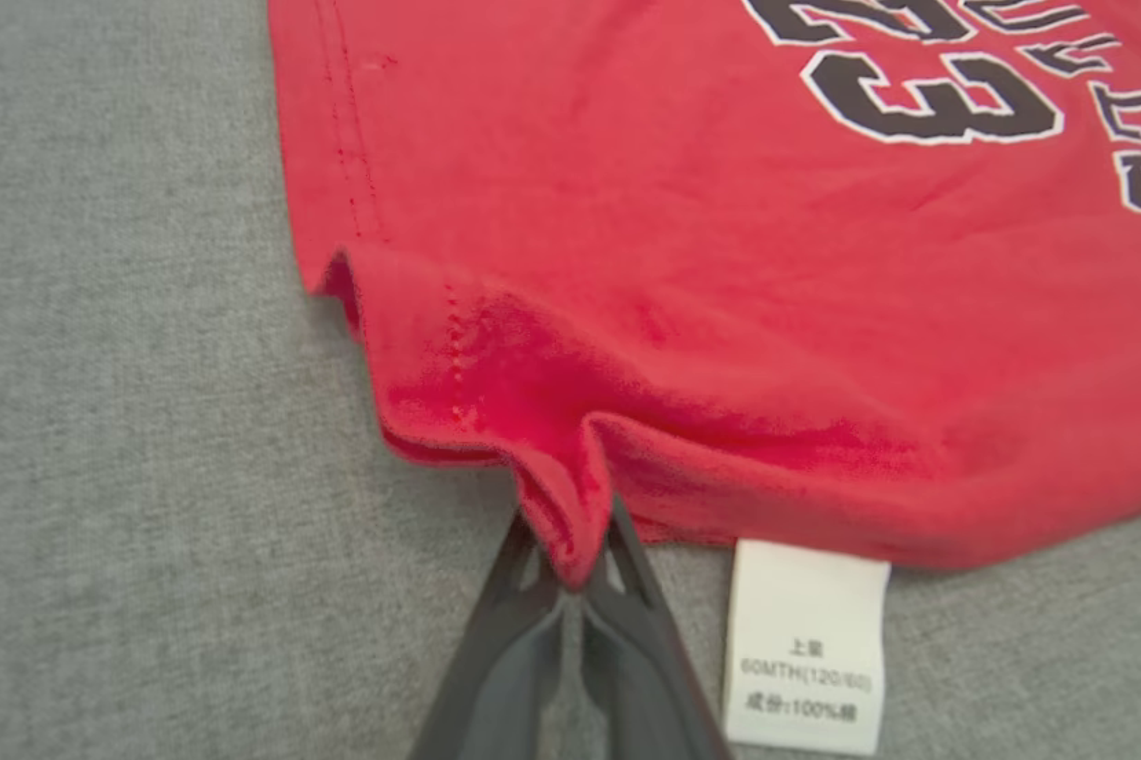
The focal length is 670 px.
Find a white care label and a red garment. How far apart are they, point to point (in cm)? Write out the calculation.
White care label: pixel (805, 598), depth ≈ 10.9 cm
Red garment: pixel (903, 277), depth ≈ 14.8 cm
Gap across the image ≈ 7.4 cm
Depth gap = 14.8 - 10.9 = 3.9 cm
Distance = √(gap across the image² + depth gap²) = √(7.4² + 3.9²) = 8.4 cm
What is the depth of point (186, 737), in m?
0.089
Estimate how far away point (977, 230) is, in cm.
16.0
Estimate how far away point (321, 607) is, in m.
0.099
